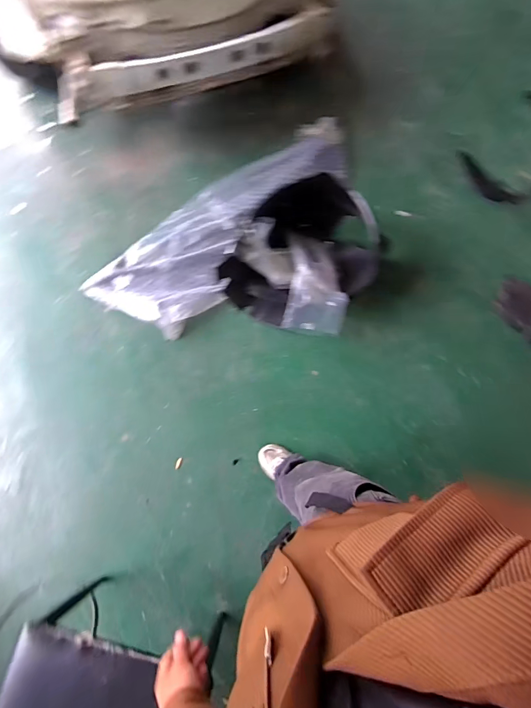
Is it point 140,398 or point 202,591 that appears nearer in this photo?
point 202,591

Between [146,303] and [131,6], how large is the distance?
3.423 feet

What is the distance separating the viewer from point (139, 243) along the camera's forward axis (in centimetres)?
173.0

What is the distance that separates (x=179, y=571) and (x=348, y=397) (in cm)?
87.5

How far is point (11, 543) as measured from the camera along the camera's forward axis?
1433mm

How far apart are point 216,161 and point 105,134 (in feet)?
1.706

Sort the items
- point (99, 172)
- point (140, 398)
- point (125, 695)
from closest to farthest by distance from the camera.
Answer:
point (125, 695) → point (140, 398) → point (99, 172)

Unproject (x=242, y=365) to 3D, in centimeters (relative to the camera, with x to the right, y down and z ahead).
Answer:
(-9.0, 4.6, 153.1)

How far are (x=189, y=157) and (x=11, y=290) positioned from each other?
1.050 m

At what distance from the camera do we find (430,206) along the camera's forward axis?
1843 millimetres

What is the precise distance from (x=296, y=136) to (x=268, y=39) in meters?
0.433

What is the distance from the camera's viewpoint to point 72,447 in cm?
153.3

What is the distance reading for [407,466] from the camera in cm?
146.1

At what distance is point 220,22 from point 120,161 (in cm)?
78.2

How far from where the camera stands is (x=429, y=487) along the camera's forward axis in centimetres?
141.9

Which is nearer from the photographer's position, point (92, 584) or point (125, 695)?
point (125, 695)

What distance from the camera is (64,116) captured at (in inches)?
69.75

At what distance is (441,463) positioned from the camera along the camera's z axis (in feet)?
4.725

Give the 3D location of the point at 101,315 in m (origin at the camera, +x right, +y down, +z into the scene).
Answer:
(-0.684, -0.162, 1.636)

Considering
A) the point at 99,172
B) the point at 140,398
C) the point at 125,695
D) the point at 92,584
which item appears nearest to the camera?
the point at 125,695

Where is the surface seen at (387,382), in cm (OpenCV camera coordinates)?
(49.1, 11.3, 153.5)

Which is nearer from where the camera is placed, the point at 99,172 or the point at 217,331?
the point at 217,331

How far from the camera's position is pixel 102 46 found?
4.684 ft
